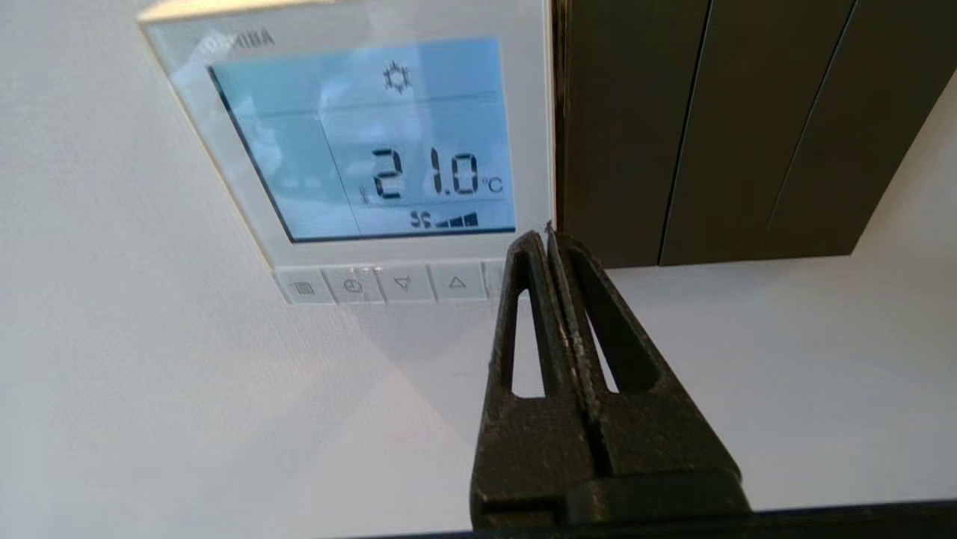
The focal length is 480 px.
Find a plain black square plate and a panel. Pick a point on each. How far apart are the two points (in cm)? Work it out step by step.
Plain black square plate: at (635, 127), depth ≈ 11.3 cm
Panel: at (358, 149), depth ≈ 11.7 cm
Gap across the image ≈ 6.6 cm
Depth gap = 11.7 - 11.3 = 0.4 cm
Total distance = √(gap across the image² + depth gap²) = √(6.6² + 0.4²) = 6.6 cm
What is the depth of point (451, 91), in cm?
10.5
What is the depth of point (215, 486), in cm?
26.0
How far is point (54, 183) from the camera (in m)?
0.150
